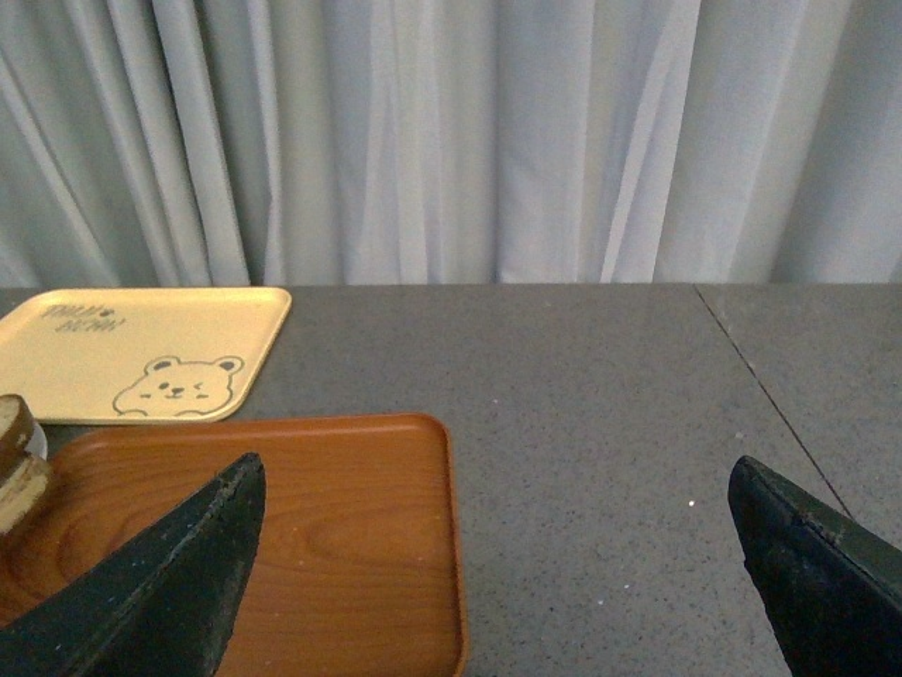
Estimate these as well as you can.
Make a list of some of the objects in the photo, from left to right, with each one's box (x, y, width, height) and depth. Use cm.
- white curtain: [0, 0, 902, 286], 58.7 cm
- yellow bear tray: [0, 288, 292, 137], 56.4 cm
- brown wooden tray: [0, 415, 468, 262], 35.5 cm
- bread slice: [0, 394, 35, 87], 36.7 cm

